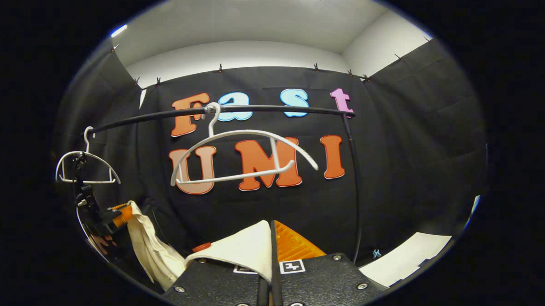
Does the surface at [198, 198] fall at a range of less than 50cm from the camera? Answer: No.
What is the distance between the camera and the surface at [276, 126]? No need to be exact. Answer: ~95cm.
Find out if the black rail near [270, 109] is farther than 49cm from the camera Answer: No.
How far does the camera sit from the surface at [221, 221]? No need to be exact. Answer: ~77cm.
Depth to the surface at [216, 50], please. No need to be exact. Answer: ~138cm.
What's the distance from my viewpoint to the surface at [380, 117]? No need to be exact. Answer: ~107cm.
